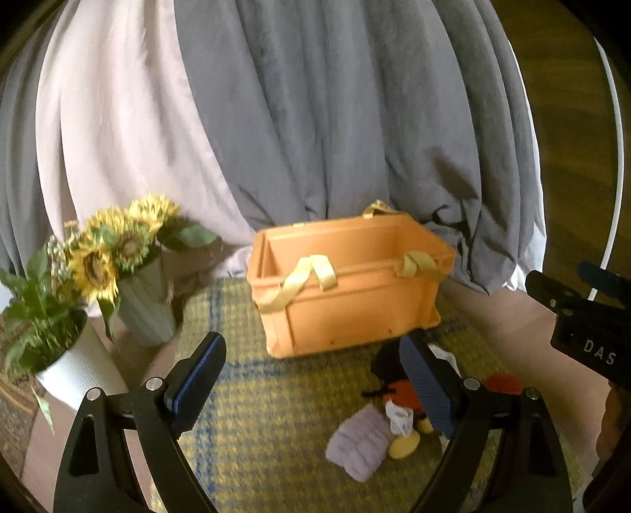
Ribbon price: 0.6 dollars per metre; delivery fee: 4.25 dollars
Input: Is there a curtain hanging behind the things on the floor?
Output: Yes, grey and pale curtains hang behind them.
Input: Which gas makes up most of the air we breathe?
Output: Nitrogen makes up most of the air, at about 78 percent.
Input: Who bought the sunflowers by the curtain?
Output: The photo can't tell us who bought them.
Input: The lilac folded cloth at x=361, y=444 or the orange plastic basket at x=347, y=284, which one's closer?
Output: the lilac folded cloth
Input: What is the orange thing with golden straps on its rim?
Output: It is an orange plastic basket with gold-coloured handles.
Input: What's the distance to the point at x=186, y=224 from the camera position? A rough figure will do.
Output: 43 cm
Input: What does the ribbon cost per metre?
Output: 0.6 dollars per metre
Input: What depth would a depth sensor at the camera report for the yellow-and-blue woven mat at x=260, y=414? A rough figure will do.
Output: 26 cm
